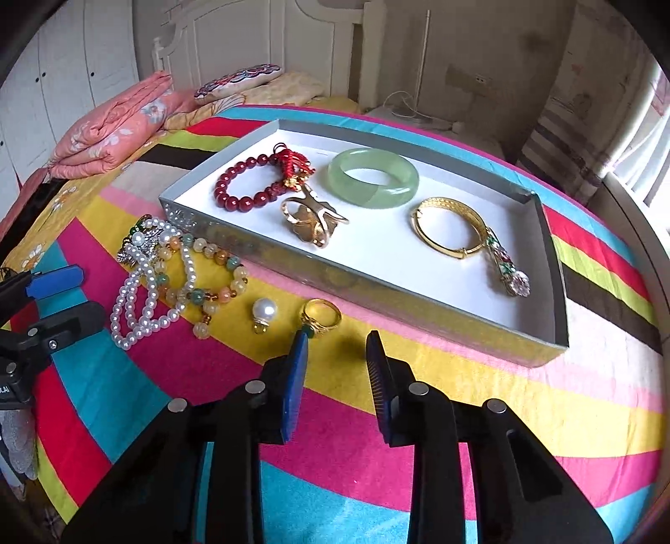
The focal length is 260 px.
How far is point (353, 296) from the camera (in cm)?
13.8
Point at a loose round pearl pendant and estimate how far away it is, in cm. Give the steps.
Position in the image: (264, 311)
Endpoints: (264, 297), (264, 332)
Size in pixels = 332 − 297 = 35 px
Actual size ≈ 1.9 cm
Distance = focal length × actual size / size in pixels = 260 × 1.9 / 35 = 14.1 cm
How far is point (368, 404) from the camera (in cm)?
11.3
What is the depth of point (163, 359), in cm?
11.8
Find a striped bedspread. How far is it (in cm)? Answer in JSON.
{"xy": [522, 410], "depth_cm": 10.5}
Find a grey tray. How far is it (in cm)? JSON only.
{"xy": [376, 296], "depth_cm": 12.8}
